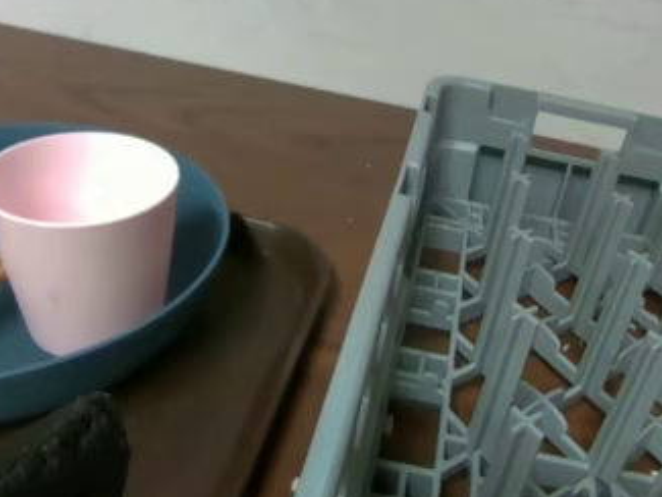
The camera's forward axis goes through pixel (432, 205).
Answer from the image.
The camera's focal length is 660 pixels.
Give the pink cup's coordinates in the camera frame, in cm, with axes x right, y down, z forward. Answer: (-16.2, -0.8, 30.2)
